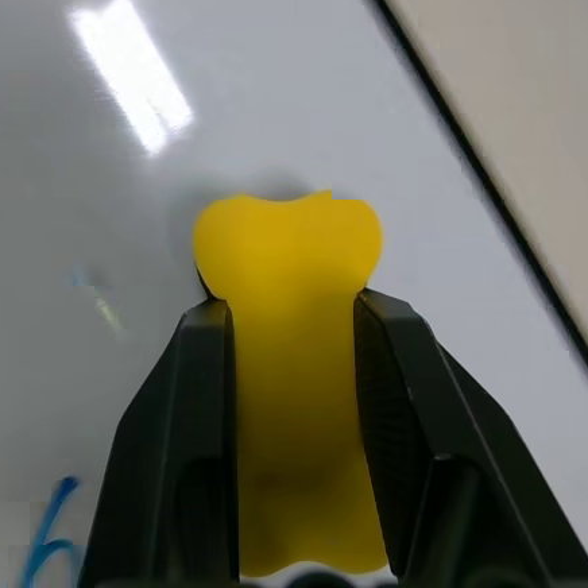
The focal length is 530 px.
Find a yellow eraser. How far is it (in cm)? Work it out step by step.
Position in the image: (289, 263)
Edge pixels: (286, 203), (300, 560)
Apparent span = √((300 - 286)² + (560 - 203)²) = 357 px
Physical span ≈ 6.0 cm
Distance from the camera = focal length × physical span / apparent span = 530 × 6.0 / 357 = 8.9 cm
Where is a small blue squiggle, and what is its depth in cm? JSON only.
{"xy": [39, 553], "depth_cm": 10.2}
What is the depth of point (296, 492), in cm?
8.7
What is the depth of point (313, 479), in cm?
8.8
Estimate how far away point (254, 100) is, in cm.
10.9
